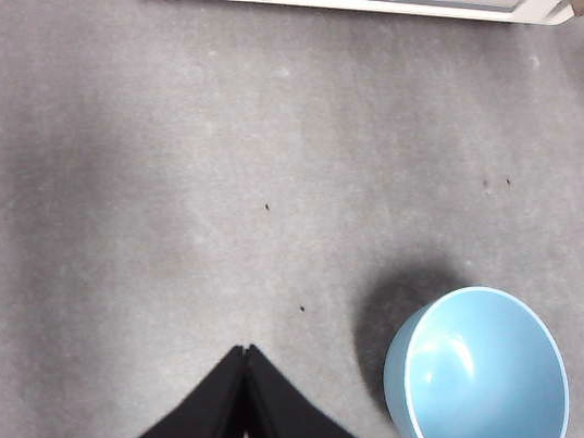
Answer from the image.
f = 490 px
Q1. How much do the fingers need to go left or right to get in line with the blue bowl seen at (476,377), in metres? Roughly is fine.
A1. 0.16 metres to the right

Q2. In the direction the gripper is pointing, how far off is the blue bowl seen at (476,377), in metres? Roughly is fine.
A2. 0.18 metres

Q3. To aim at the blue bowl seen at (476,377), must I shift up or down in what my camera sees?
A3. down

